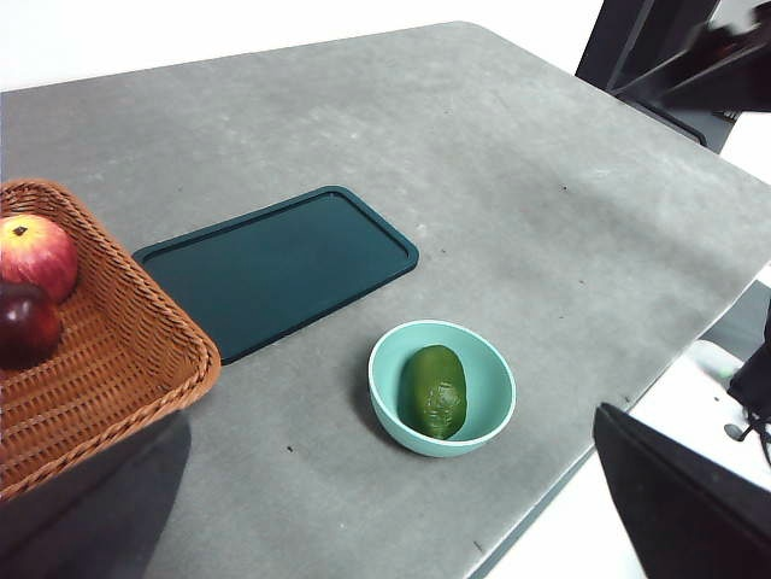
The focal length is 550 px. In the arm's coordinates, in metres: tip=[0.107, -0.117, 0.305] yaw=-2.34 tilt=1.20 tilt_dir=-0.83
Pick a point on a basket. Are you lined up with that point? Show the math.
Basket: pixel (103, 363)
Spot straight below the gripper: below the image
Gap right in the image: about -0.198 m
Gap up in the image: about 0.222 m
Image right, in the arm's axes = (cos(yaw), sin(yaw)) = (cos(-2.34), sin(-2.34)) = (-0.696, -0.718)
Image up, in the arm's axes = (-sin(yaw), cos(yaw)) = (0.718, -0.696)
Move = gap right * image right + gap up * image up = -0.198 * (-0.696, -0.718) + 0.222 * (0.718, -0.696) = (0.297, -0.012) m
New position = tip + move = (0.107, -0.117) + (0.297, -0.012) = (0.404, -0.129) m
Length of the move = sqrt(0.297^2 + (-0.012)^2) = 0.297 m
Lined up (within 0.02 m)? 0.297 >= 0.02, so no
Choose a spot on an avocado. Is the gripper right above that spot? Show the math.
Avocado: pixel (434, 391)
Spot straight below the gripper: below the image
Gap right in the image: about 0.070 m
Gap up in the image: about 0.201 m
Image right, in the arm's axes = (cos(yaw), sin(yaw)) = (cos(-2.34), sin(-2.34)) = (-0.696, -0.718)
Image up, in the arm's axes = (-sin(yaw), cos(yaw)) = (0.718, -0.696)
Move = gap right * image right + gap up * image up = 0.070 * (-0.696, -0.718) + 0.201 * (0.718, -0.696) = (0.096, -0.190) m
New position = tip + move = (0.107, -0.117) + (0.096, -0.190) = (0.203, -0.307) m
Length of the move = sqrt(0.096^2 + (-0.190)^2) = 0.213 m
Lined up (within 0.02 m)? 0.213 >= 0.02, so no
